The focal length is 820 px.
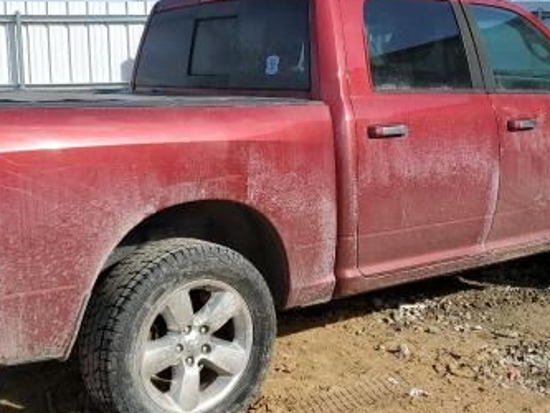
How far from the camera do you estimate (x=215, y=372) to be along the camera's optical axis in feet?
11.4

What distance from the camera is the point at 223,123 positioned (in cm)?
336

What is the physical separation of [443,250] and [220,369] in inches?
59.6

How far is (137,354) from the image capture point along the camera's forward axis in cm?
314

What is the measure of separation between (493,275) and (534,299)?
60 centimetres

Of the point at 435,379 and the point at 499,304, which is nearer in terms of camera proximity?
the point at 435,379

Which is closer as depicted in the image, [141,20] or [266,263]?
[266,263]

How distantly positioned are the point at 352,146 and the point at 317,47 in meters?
0.49

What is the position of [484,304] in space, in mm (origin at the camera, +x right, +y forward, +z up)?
(1326, 5195, -622)

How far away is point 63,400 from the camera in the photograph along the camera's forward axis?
148 inches

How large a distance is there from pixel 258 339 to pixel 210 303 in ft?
0.96

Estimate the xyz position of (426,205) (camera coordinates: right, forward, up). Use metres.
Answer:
(0.76, 4.12, 0.00)

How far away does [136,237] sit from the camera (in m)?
3.47

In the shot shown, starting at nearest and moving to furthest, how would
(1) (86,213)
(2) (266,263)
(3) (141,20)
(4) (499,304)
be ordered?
(1) (86,213) < (2) (266,263) < (4) (499,304) < (3) (141,20)

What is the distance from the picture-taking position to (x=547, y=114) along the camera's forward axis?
15.6ft

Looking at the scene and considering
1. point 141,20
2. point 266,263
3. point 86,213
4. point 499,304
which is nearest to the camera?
point 86,213

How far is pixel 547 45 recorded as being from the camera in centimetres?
495

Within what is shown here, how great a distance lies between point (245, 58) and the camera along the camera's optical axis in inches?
165

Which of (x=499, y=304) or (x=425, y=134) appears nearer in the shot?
(x=425, y=134)

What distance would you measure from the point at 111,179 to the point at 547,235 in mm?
2943

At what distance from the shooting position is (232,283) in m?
3.38

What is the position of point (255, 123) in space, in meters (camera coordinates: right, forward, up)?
(-0.08, 3.45, 0.35)

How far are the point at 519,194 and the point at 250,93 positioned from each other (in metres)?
1.66
